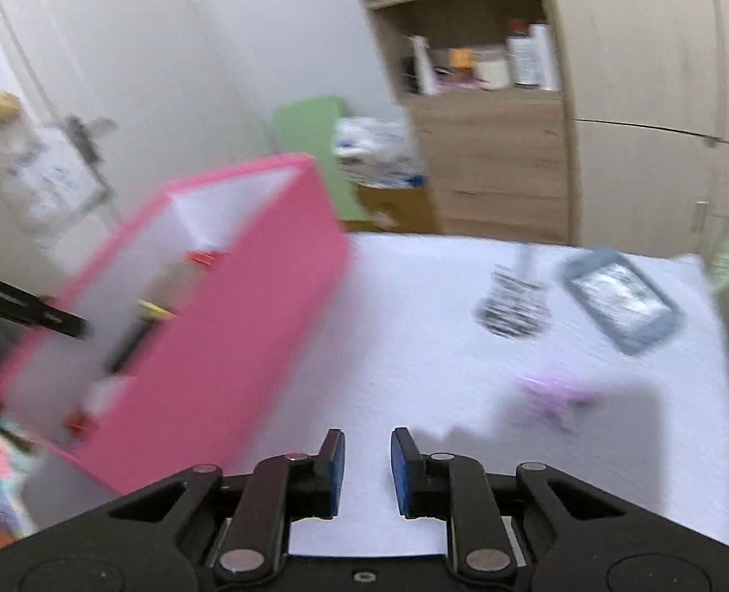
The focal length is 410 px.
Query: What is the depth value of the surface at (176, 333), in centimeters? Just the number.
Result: 21.5
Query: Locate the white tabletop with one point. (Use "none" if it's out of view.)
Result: (415, 350)
